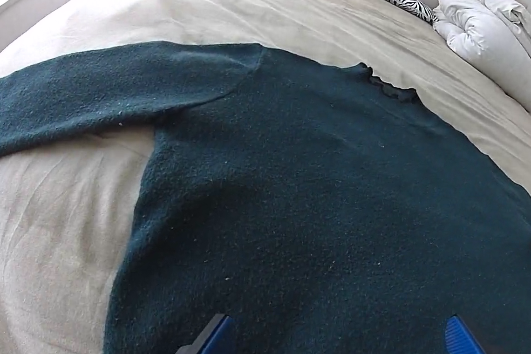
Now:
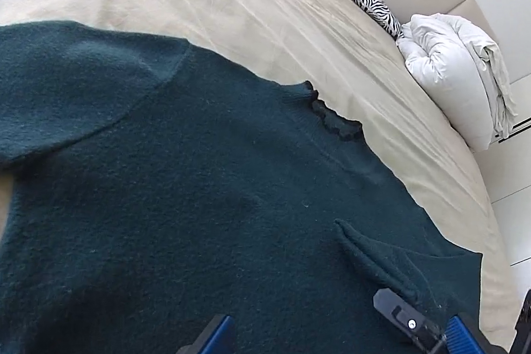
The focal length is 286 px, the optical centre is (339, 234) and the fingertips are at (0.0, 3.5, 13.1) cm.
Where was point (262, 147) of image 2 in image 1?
[339, 108]
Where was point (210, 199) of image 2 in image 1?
[308, 137]
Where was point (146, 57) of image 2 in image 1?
[234, 57]
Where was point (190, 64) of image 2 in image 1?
[269, 58]
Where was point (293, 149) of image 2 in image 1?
[363, 109]
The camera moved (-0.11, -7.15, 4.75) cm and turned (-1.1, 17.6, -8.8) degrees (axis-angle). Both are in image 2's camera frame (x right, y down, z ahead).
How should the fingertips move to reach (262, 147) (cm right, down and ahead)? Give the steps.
In image 1: (339, 108)
Lens distortion: too large to triangulate
Estimated depth ≈ 21.3 cm
Right of the camera ≈ -6.1 cm
Down from the camera ≈ -6.9 cm
From the fingertips = (right, down, depth) - fingertips = (-6.1, -6.9, 21.3) - (0.0, 3.5, 13.1) = (-6.1, -10.4, 8.2) cm
If I closed now, would that point be between the fingertips? no
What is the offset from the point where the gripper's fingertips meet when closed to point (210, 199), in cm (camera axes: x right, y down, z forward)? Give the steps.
In image 1: (308, 137)
Lens distortion: noticeable, but triangulation still works here
Corrected for the turn = (308, 137) rotated by (1.1, -17.6, 8.8) degrees = (231, 112)
Shift in y = 112 - 199 = -87 px
Pixels from centre = 112 - 234 = -122 px
Depth = (focal length × move down - pixels from centre × move ahead) / shift = (286 × (-7.15) - (-122) × 4.75) / (-87) = (-2044.9 - (-579.5)) / (-87) = -1465.4 / (-87) = 16.8 cm
Right of the camera ≈ -8.2 cm
Down from the camera ≈ -2.3 cm
From the fingertips = (right, down, depth) - fingertips = (-8.2, -2.3, 16.8) - (0.0, 3.5, 13.1) = (-8.2, -5.8, 3.7) cm
If I closed now, would that point be between the fingertips? no
